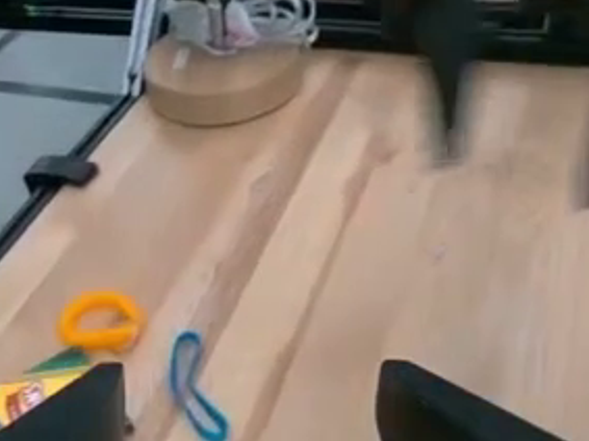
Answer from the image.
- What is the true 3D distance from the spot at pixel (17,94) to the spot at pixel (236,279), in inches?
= 91.6
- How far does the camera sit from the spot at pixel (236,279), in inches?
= 17.7
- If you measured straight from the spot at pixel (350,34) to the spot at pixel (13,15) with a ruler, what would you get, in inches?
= 16.0
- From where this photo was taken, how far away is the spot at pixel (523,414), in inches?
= 14.4
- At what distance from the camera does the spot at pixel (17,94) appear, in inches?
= 97.5
